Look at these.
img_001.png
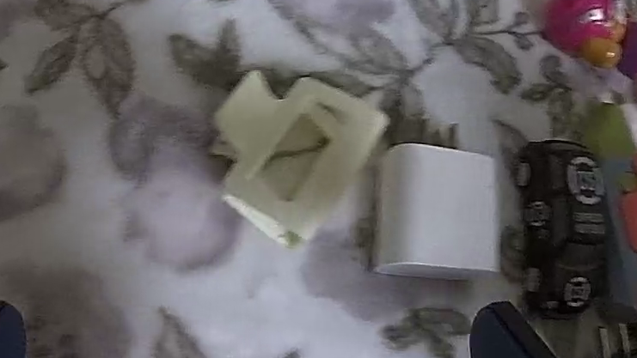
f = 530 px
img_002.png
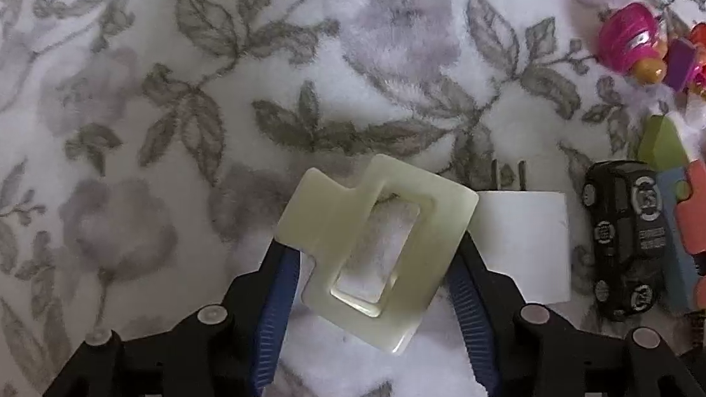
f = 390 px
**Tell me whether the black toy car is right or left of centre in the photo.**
right

